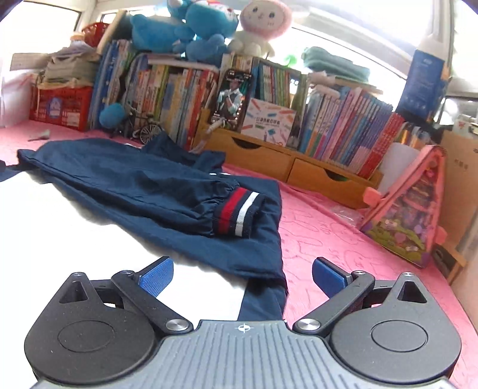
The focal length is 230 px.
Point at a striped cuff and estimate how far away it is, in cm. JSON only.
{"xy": [233, 216], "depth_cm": 26.8}
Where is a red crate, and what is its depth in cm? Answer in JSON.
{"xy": [65, 107], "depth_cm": 49.7}
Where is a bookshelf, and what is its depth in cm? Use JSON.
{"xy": [283, 164], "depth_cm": 53.6}
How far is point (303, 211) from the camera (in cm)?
44.3
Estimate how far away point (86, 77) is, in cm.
45.8
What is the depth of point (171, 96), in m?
0.55
